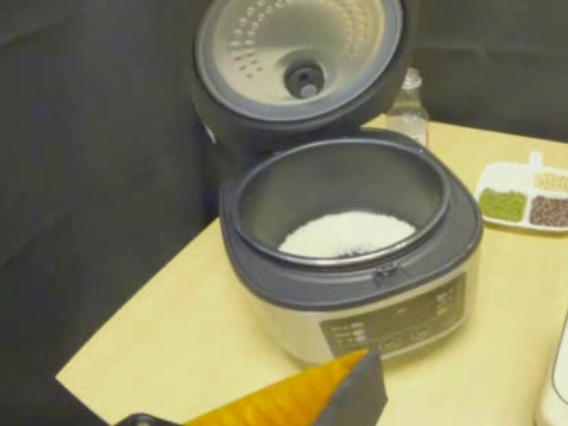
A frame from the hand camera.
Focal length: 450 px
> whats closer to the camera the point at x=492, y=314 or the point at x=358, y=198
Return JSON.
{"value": "point at x=492, y=314"}
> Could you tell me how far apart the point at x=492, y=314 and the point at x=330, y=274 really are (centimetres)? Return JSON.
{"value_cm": 24.4}
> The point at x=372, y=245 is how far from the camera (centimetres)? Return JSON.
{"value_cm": 53.0}
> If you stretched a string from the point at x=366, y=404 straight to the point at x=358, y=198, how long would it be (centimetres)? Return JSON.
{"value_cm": 44.1}
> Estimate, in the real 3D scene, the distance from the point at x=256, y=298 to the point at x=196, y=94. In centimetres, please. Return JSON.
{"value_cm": 23.7}
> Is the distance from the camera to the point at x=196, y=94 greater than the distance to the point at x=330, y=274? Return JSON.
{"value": true}
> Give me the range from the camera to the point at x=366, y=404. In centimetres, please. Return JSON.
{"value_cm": 13.6}
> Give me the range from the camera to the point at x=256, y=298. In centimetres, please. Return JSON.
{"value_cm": 38.0}
